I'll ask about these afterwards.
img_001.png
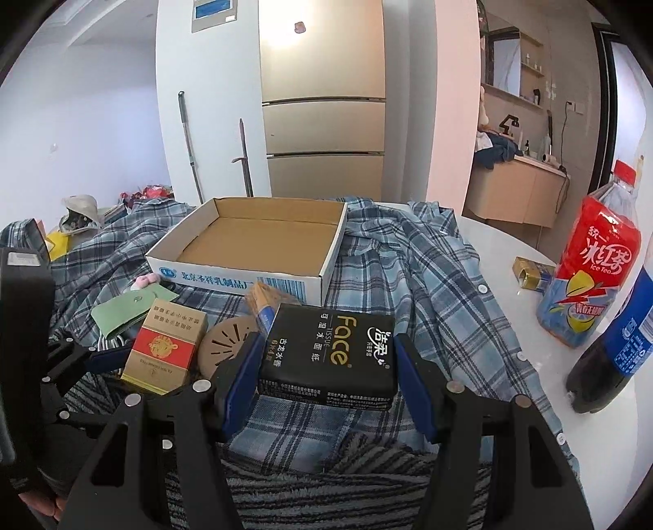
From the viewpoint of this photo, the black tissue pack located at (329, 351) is 11.0 centimetres away.
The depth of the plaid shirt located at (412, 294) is 25.2 centimetres.
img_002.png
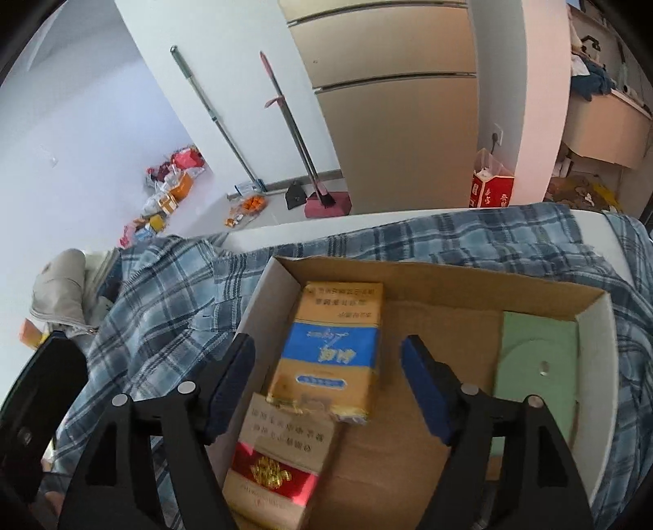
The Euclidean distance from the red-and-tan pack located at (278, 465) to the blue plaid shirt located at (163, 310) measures 18.6 centimetres.
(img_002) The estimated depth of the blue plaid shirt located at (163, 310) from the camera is 21.5 centimetres.
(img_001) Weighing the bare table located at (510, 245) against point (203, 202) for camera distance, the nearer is the bare table located at (510, 245).
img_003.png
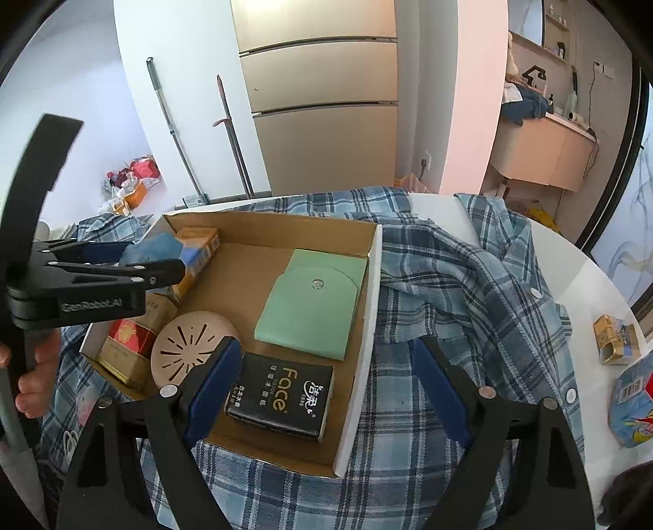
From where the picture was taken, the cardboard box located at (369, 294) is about 17.0 centimetres away.
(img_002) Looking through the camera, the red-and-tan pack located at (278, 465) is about 11.1 centimetres away.
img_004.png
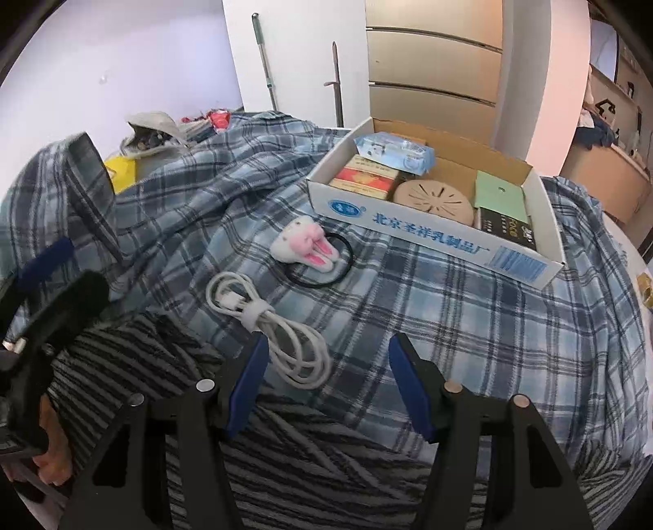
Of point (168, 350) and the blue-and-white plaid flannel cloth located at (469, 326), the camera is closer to point (168, 350).
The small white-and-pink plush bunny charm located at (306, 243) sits 18.9 centimetres from the camera.
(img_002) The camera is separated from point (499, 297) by 13.3 centimetres.
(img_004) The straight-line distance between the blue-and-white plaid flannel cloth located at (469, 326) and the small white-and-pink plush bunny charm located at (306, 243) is 13.9 centimetres.
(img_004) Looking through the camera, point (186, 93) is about 202.6 centimetres away.
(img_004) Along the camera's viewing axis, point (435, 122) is 82.4 centimetres out.
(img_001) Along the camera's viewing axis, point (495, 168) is 101.7 centimetres out.
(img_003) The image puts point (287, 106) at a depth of 74.0 centimetres.
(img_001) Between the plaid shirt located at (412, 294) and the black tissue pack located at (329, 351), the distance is 16.8 centimetres.
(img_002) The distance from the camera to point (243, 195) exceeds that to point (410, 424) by 152.9 centimetres.
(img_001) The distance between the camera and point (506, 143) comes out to 91.8 centimetres.
